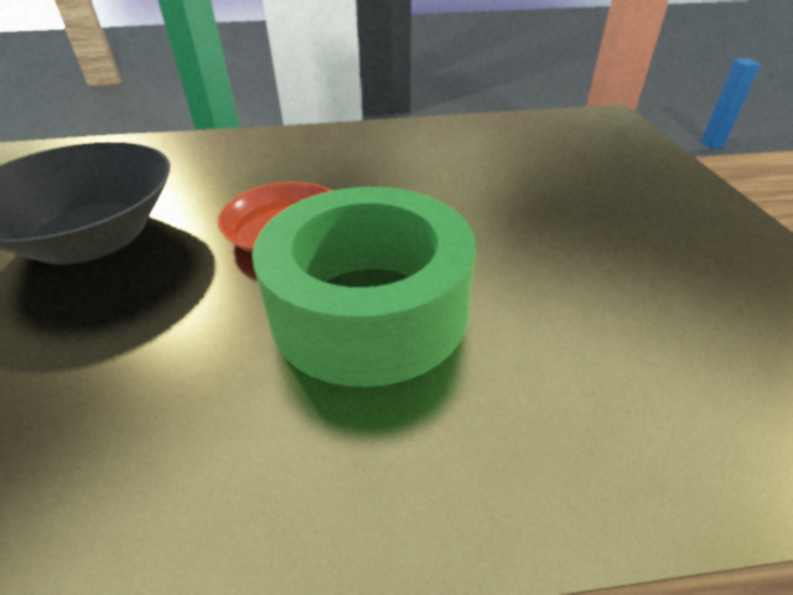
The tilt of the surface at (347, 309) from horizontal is 1 degree.
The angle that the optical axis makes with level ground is 41 degrees.
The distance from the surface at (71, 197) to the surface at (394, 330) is 30.1 centimetres.
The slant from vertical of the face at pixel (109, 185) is 40 degrees.
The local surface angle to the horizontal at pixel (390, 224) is 90 degrees.
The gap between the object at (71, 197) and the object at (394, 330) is 9.6 centimetres.
